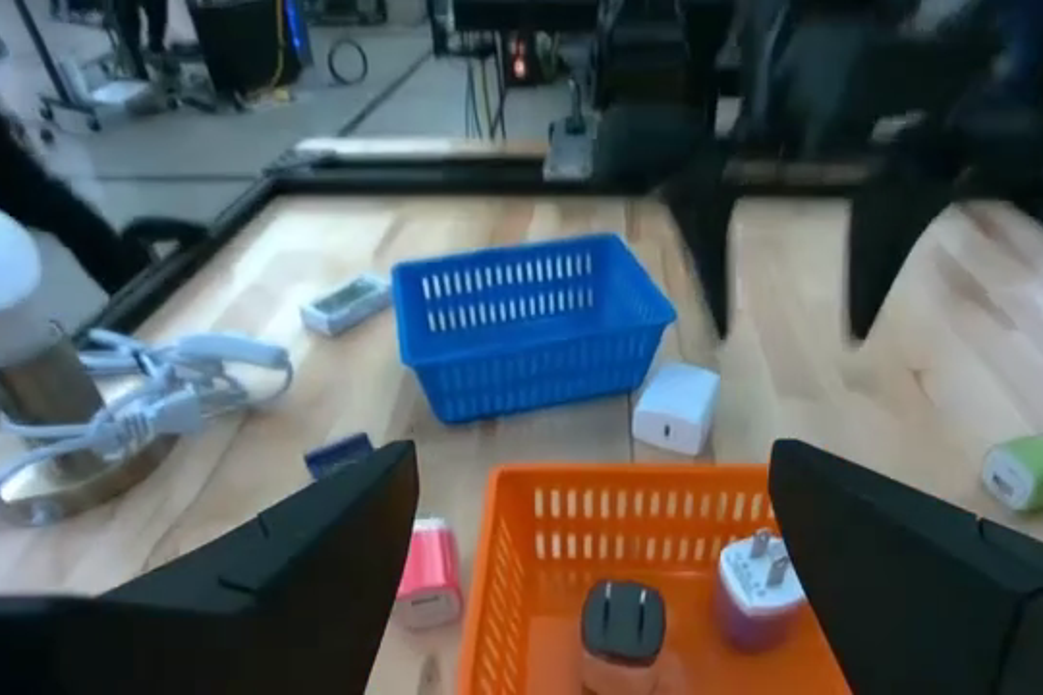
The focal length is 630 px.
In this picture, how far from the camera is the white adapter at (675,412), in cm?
The camera is 33.1 cm from the white adapter at (675,412).

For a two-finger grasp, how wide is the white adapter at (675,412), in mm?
About 39 mm, judging by the image.

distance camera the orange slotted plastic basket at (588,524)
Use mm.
Maybe 262 mm.

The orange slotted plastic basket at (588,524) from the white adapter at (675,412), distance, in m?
About 0.095 m, straight-line.

